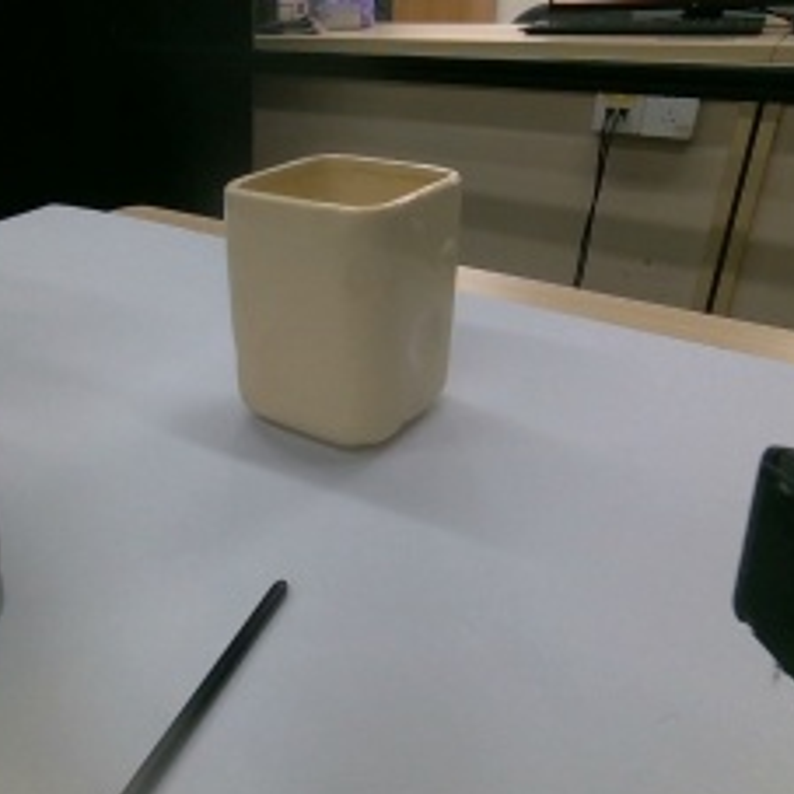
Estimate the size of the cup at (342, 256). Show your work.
Real span ≈ 13.9 cm
Endpoints: (342, 155), (342, 445)
Span in pixels = 445 − 155 = 290 px
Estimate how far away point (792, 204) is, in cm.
128.2
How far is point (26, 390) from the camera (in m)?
0.402
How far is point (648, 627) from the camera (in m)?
0.245
